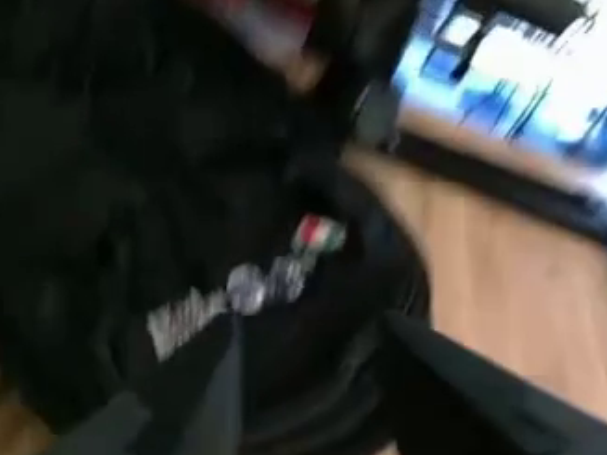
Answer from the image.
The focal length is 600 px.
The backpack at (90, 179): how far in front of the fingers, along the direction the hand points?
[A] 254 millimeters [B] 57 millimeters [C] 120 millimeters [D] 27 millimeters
A
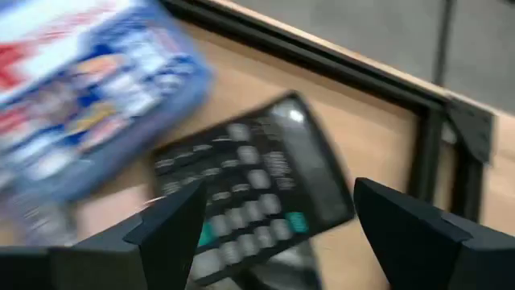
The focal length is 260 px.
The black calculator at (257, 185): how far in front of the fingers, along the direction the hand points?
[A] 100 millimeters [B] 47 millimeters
A
